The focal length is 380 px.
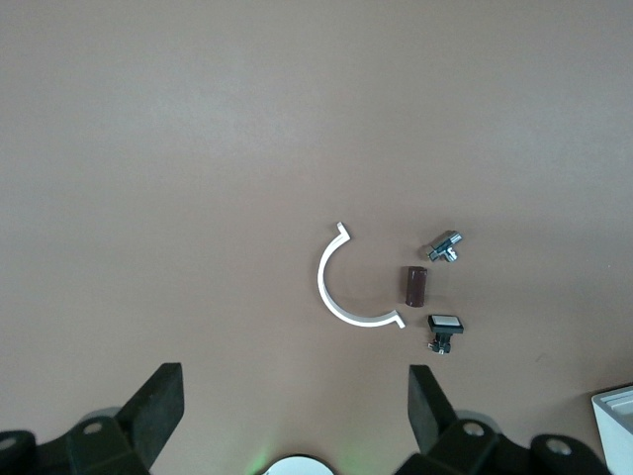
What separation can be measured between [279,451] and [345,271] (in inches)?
14.60

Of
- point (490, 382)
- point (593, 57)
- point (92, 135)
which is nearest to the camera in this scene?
point (593, 57)

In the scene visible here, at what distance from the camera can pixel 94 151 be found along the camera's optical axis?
24.27 inches

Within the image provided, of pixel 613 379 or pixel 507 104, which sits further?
pixel 613 379

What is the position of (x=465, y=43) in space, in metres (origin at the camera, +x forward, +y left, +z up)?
(0.555, -0.213, 0.290)

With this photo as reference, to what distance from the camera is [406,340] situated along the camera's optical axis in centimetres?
65.3

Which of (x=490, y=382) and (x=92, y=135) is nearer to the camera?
(x=92, y=135)

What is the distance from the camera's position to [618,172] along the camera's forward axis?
57.9 cm

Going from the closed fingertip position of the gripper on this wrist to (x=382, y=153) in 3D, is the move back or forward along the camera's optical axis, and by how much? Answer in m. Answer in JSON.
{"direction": "forward", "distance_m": 0.429}

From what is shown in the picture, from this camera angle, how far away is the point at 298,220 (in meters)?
0.62

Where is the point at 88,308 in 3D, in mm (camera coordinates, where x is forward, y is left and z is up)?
(673, 409, -118)

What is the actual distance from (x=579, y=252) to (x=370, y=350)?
37.2 centimetres

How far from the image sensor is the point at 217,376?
687 millimetres

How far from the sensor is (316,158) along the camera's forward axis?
1.970ft

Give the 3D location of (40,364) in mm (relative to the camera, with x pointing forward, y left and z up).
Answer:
(701, 516, -227)

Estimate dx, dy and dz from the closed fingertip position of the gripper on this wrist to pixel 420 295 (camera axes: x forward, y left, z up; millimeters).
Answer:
(446, -171, -23)

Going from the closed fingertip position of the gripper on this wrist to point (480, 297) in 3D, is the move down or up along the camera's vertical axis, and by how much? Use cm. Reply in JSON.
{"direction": "down", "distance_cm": 3.0}

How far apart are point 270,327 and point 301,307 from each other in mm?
65

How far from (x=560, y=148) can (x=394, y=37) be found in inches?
11.89

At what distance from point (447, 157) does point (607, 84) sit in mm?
248

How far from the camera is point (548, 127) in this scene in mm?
572

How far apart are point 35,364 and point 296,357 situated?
486 millimetres

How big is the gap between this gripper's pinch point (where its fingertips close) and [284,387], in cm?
55.8

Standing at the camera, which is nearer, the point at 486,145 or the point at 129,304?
the point at 486,145

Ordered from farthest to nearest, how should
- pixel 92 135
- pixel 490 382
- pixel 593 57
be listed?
1. pixel 490 382
2. pixel 92 135
3. pixel 593 57

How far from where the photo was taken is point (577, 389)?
65.4 cm

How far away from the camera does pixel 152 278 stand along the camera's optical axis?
2.151ft
